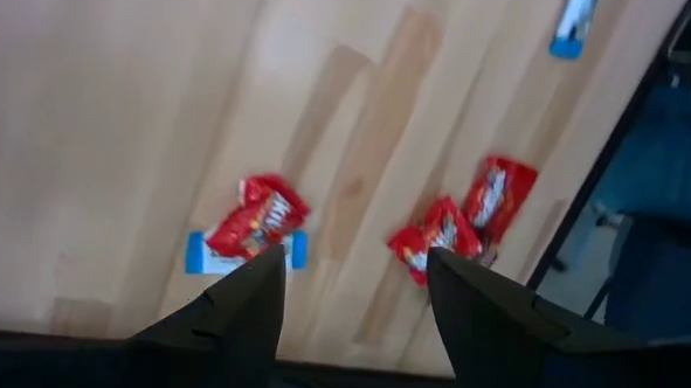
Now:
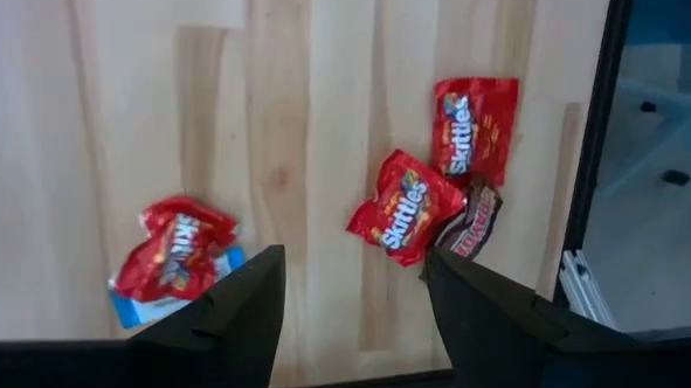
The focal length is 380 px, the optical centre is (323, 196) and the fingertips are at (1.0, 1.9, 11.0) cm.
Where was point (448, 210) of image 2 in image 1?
[466, 252]
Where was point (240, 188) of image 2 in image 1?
[322, 185]
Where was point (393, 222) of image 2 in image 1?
[427, 248]
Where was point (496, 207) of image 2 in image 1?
[493, 259]
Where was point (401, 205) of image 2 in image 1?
[438, 237]
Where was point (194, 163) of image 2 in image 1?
[297, 154]
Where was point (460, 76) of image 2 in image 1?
[503, 156]
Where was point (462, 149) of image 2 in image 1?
[487, 209]
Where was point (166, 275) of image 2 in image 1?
[249, 239]
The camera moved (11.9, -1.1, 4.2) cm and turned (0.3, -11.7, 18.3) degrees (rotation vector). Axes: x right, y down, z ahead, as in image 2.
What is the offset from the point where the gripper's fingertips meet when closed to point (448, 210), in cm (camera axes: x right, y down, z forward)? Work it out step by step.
Same point in image 1: (466, 252)
Lens distortion: small
Without the rotation = (466, 252) rotated by (-0.3, 11.7, -18.3) degrees = (575, 194)
Parallax in x = 575 - 448 = 127 px
Pixels from centre = 575 - 323 = 252 px
Depth = (focal length * move right - pixels from centre * move ahead) / parallax = (380 * 11.9 - 252 * 4.2) / 127 = (4522 - 1058.4) / 127 = 3463.6 / 127 = 27.3 cm
Right of the camera = (x - centre x) * depth / focal length = (448 - 323) * 27.3 / 380 = 9.0 cm
Down from the camera = (y - centre y) * depth / focal length = (210 - 196) * 27.3 / 380 = 1.0 cm
Offset = (right, down, depth) - fingertips = (9.0, 1.0, 27.3) - (1.0, 1.9, 11.0) = (8.0, -0.9, 16.3) cm
Between the fingers? no
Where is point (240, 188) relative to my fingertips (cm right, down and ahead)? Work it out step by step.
Same point in image 1: (322, 185)
Lens distortion: small
Without the rotation = (322, 185) rotated by (-0.3, 11.7, -18.3) degrees = (396, 175)
Parallax in x = 396 - 240 = 156 px
Pixels from centre = 396 - 323 = 73 px
Depth = (focal length * move right - pixels from centre * move ahead) / parallax = (380 * 11.9 - 73 * 4.2) / 156 = (4522 - 306.6) / 156 = 4215.4 / 156 = 27.0 cm
Right of the camera = (x - centre x) * depth / focal length = (240 - 323) * 27.0 / 380 = -5.9 cm
Down from the camera = (y - centre y) * depth / focal length = (188 - 196) * 27.0 / 380 = -0.6 cm
Offset = (right, down, depth) - fingertips = (-5.9, -0.6, 27.0) - (1.0, 1.9, 11.0) = (-6.9, -2.5, 16.0) cm
Between the fingers? no
